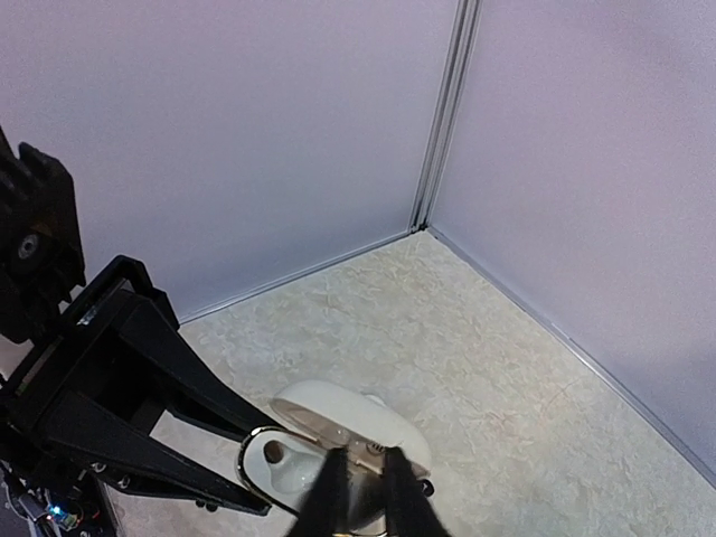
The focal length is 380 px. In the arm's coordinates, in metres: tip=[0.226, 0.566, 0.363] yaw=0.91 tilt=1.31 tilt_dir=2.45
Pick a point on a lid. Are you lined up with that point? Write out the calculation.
Lid: pixel (339, 416)
Going straight down, the gripper lands at: (362, 470)
Offset right in the picture: about -0.006 m
Offset up in the picture: about 0.013 m
Picture right, in the arm's axes = (cos(yaw), sin(yaw)) = (cos(0.91), sin(0.91)) = (0.614, 0.790)
Picture up, in the arm's axes = (-sin(yaw), cos(yaw)) = (-0.790, 0.614)
Move = offset right * picture right + offset up * picture up = -0.006 * (0.614, 0.790) + 0.013 * (-0.790, 0.614) = (-0.014, 0.003) m
Target = tip + move = (0.226, 0.566) + (-0.014, 0.003) = (0.212, 0.569) m
Length of the move = sqrt((-0.014)^2 + 0.003^2) = 0.014 m
Lined up (within 0.02 m)? 0.014 < 0.02, so yes
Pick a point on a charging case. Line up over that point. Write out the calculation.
Charging case: pixel (280, 461)
Going straight down, the gripper lands at: (362, 470)
Offset right in the picture: about -0.023 m
Offset up in the picture: about 0.002 m
Picture right, in the arm's axes = (cos(yaw), sin(yaw)) = (cos(0.91), sin(0.91)) = (0.614, 0.790)
Picture up, in the arm's axes = (-sin(yaw), cos(yaw)) = (-0.790, 0.614)
Move = offset right * picture right + offset up * picture up = -0.023 * (0.614, 0.790) + 0.002 * (-0.790, 0.614) = (-0.016, -0.017) m
Target = tip + move = (0.226, 0.566) + (-0.016, -0.017) = (0.210, 0.549) m
Length of the move = sqrt((-0.016)^2 + (-0.017)^2) = 0.023 m
Lined up before the move (within 0.02 m)? 0.023 >= 0.02, so no
